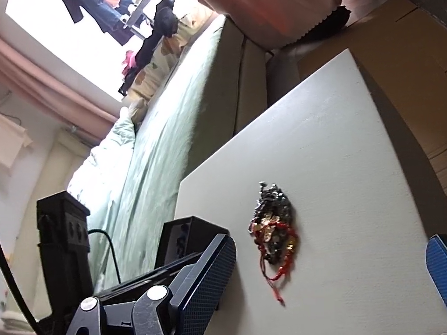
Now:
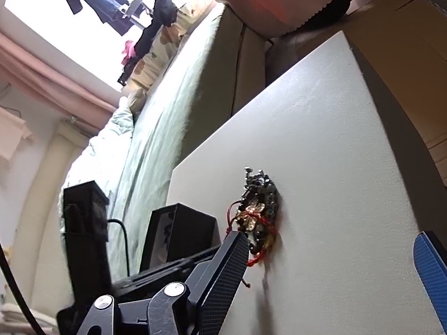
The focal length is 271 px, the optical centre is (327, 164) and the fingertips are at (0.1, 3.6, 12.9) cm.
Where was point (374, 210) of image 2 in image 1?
[384, 220]
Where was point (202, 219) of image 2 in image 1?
[216, 231]
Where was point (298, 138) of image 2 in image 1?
[310, 153]
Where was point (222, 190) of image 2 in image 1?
[237, 204]
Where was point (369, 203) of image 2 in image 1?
[379, 214]
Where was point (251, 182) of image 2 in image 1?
[266, 195]
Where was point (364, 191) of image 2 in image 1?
[375, 203]
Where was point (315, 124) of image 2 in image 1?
[326, 141]
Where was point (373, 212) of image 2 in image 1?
[383, 223]
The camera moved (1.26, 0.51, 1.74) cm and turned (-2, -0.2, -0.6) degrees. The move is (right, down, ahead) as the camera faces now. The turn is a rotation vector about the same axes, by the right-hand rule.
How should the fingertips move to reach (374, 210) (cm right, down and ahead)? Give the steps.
Match in image 1: (384, 220)
Lens distortion: too large to triangulate
Depth ≈ 19.7 cm
Right of the camera = (x - centre x) * depth / focal length = (374 - 327) * 19.7 / 271 = 3.4 cm
Down from the camera = (y - centre y) * depth / focal length = (210 - 164) * 19.7 / 271 = 3.3 cm
From the fingertips = (right, down, depth) - fingertips = (3.4, 3.3, 19.7) - (0.1, 3.6, 12.9) = (3.3, -0.3, 6.8) cm
Between the fingers? no
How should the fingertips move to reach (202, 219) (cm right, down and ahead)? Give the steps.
Match in image 1: (216, 231)
Lens distortion: too large to triangulate
Depth ≈ 31.5 cm
Right of the camera ≈ -16.0 cm
Down from the camera ≈ 7.0 cm
From the fingertips = (right, down, depth) - fingertips = (-16.0, 7.0, 31.5) - (0.1, 3.6, 12.9) = (-16.1, 3.4, 18.6) cm
Between the fingers? no
